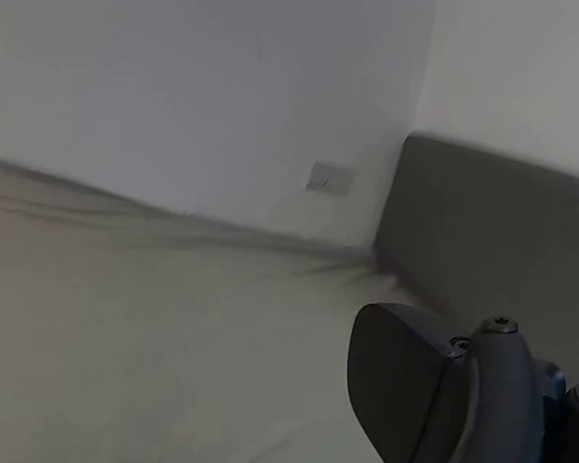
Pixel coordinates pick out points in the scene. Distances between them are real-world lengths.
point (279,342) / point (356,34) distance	1120 millimeters
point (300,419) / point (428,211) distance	899 millimeters
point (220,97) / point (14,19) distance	804 millimeters
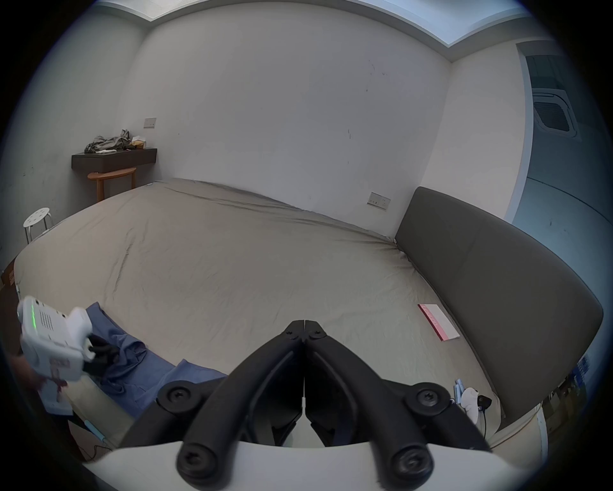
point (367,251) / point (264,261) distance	642 millimeters
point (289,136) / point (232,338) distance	1271 millimeters
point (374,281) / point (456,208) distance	657 millimeters
